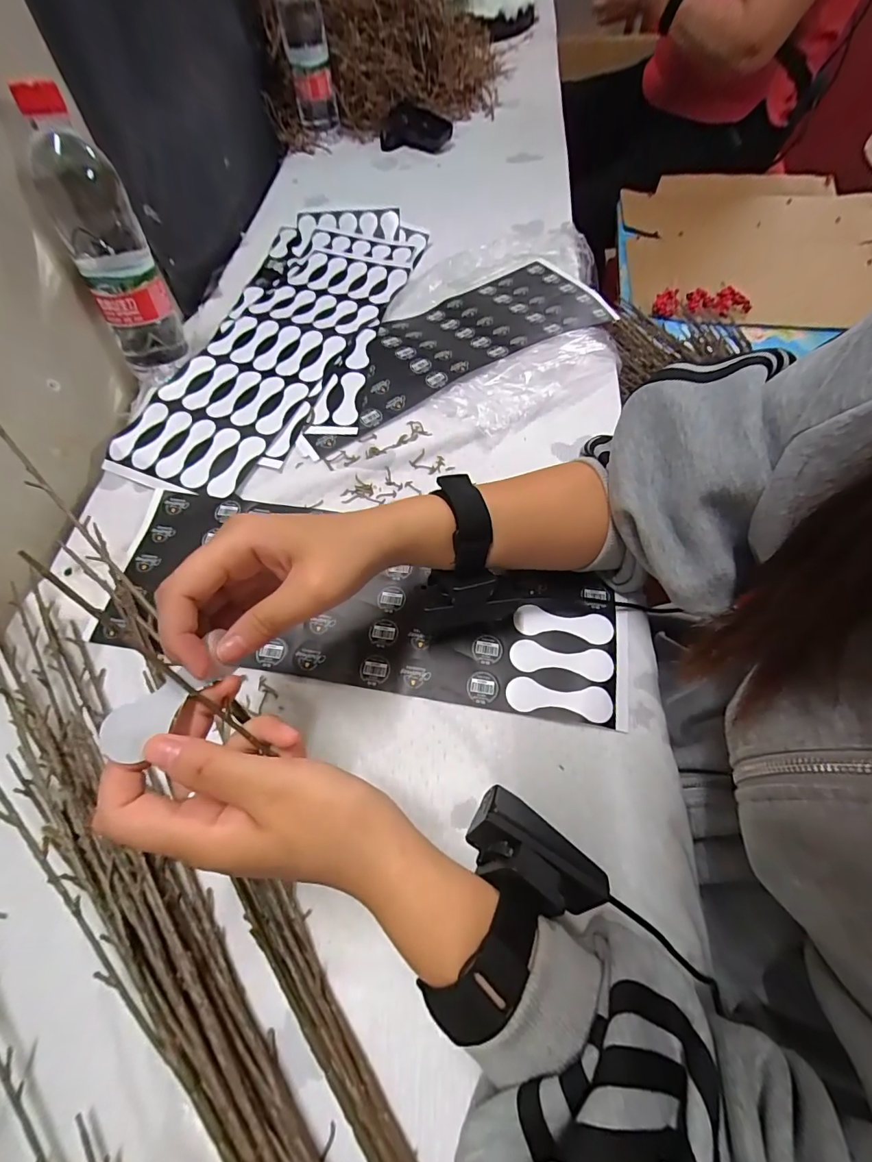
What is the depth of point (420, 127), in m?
0.78
